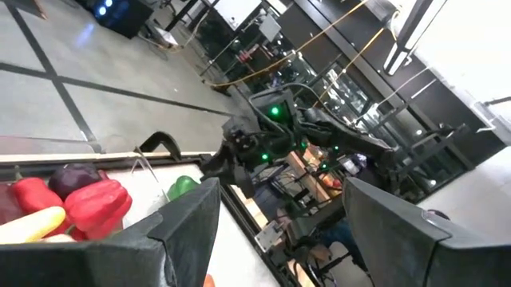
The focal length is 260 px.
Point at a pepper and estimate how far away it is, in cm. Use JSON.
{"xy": [98, 204], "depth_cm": 34.4}
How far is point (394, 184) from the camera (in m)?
0.57
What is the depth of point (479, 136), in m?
3.50
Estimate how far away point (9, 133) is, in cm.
126.6
